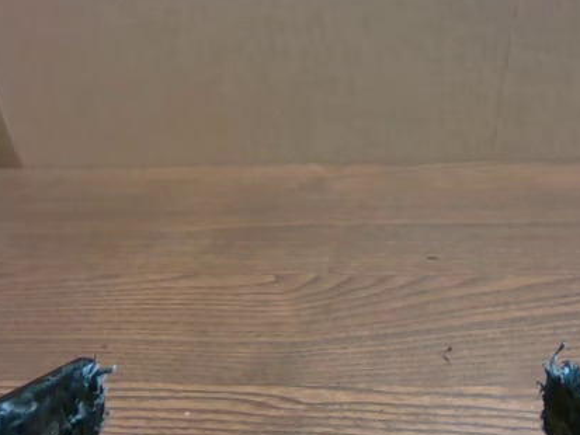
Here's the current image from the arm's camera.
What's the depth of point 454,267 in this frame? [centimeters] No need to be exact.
Approximately 40 cm.

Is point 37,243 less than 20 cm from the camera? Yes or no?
no

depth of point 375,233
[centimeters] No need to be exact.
That's 46 cm.

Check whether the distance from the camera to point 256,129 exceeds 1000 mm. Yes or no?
no

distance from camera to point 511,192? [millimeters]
Depth: 505 mm.

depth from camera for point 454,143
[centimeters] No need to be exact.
The depth is 59 cm.

